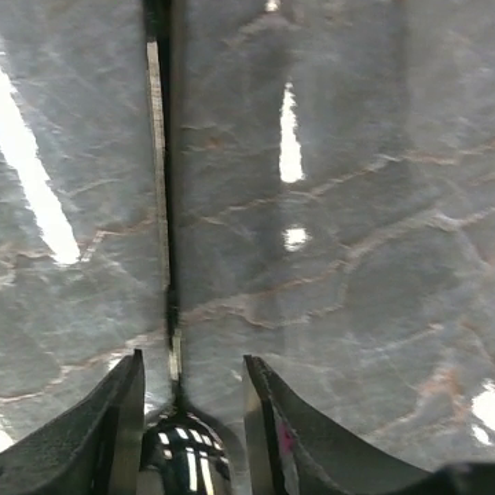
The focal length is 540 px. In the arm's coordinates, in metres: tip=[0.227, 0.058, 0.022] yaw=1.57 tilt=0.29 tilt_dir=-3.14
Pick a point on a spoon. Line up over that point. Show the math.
Spoon: pixel (184, 488)
Where the gripper would land: (192, 334)
Gap right in the picture: about -0.003 m
Gap up in the picture: about -0.048 m
Picture right, in the arm's axes = (cos(yaw), sin(yaw)) = (cos(1.57), sin(1.57)) = (0.001, 1.000)
Picture up, in the arm's axes = (-sin(yaw), cos(yaw)) = (-1.000, 0.001)
Move = gap right * picture right + gap up * picture up = -0.003 * (0.001, 1.000) + (-0.048) * (-1.000, 0.001) = (0.048, -0.003) m
New position = tip + move = (0.227, 0.058) + (0.048, -0.003) = (0.275, 0.055) m
Distance to move = sqrt(0.048^2 + (-0.003)^2) = 0.048 m
Lined up before the move (within 0.02 m)? 0.048 >= 0.02, so no
